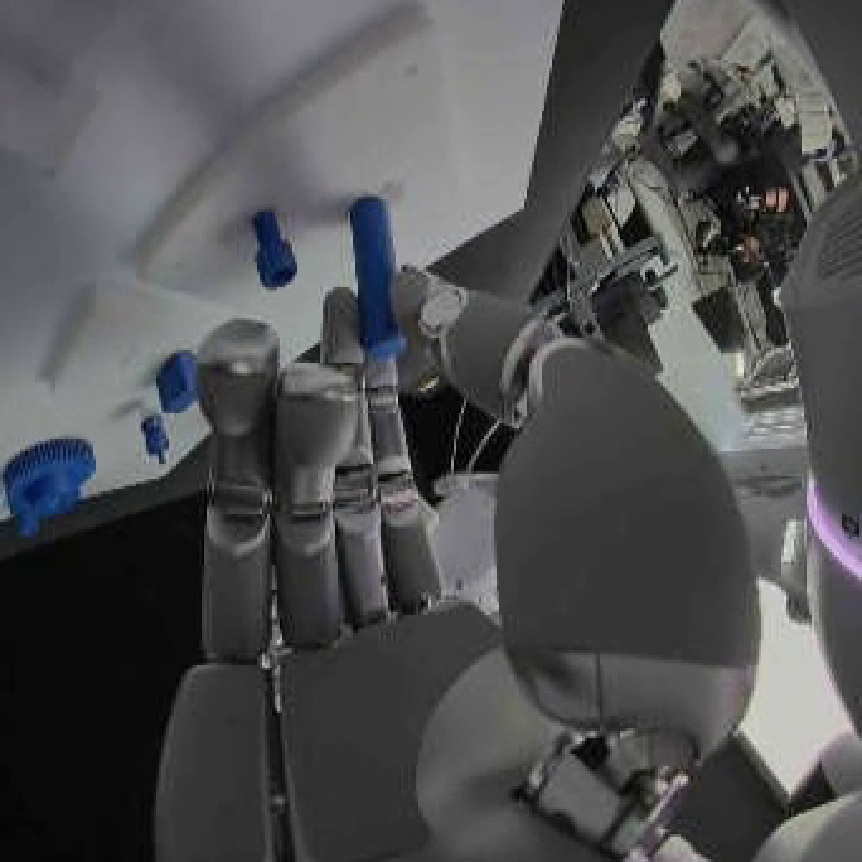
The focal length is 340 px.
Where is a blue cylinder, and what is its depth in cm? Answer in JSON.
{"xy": [381, 336], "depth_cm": 11.2}
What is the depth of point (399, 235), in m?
0.169
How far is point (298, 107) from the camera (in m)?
0.074
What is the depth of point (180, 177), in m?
0.069
